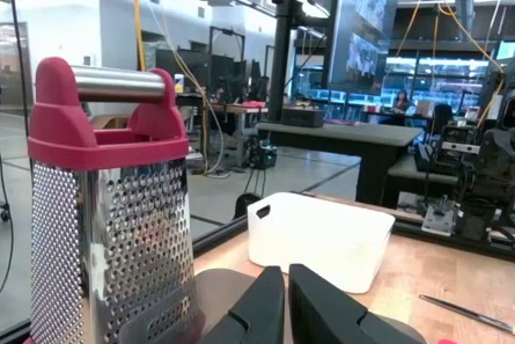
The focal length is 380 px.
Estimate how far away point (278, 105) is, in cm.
120.1
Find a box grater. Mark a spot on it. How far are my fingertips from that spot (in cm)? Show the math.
Where the fingertips would meet: pixel (282, 277), depth ≈ 11.0 cm
Box grater: pixel (111, 247), depth ≈ 27.3 cm
Ahead = object depth − fingertip depth = 27.3 − 11.0 = 16.3 cm
Right of the fingertips ≈ -10.9 cm
Down from the fingertips ≈ 0.6 cm
Total distance = √(ahead² + right² + down²) = √(16.3² + (-10.9)² + 0.6²) = 19.6 cm
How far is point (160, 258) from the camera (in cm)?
31.2
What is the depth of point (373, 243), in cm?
46.5
